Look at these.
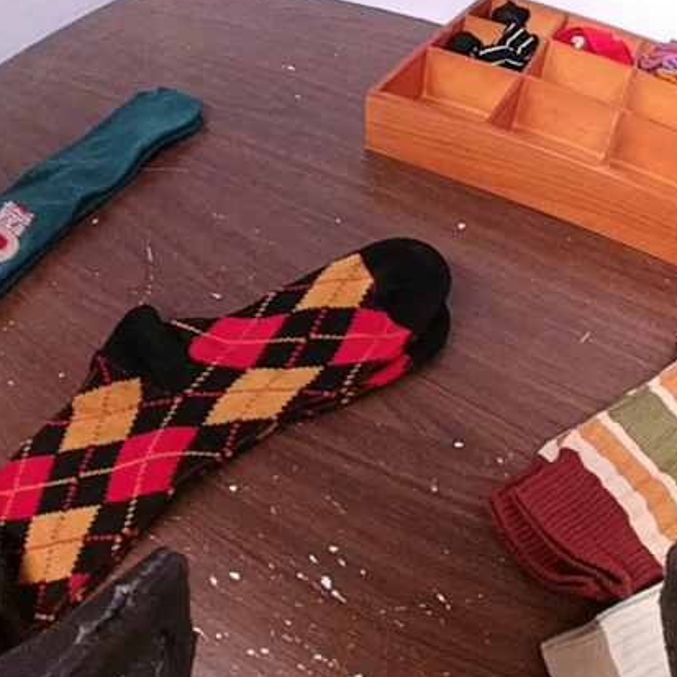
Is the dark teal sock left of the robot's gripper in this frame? yep
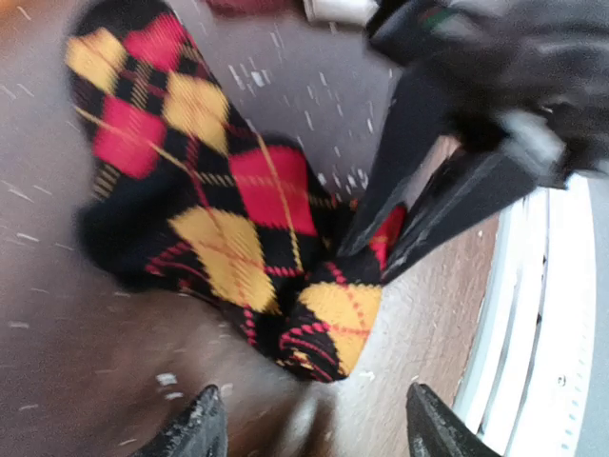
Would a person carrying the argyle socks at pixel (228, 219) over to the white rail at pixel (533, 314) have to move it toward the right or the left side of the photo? right
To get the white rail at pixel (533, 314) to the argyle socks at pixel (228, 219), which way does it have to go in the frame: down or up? up
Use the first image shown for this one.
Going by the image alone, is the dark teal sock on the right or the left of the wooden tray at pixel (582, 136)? left
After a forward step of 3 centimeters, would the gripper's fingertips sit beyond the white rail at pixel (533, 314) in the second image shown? nope
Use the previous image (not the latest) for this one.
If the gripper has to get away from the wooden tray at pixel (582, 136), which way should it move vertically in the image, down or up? down
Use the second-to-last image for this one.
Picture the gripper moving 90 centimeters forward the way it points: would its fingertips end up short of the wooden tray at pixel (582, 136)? nope
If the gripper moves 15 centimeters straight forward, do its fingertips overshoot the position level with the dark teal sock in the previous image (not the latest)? nope
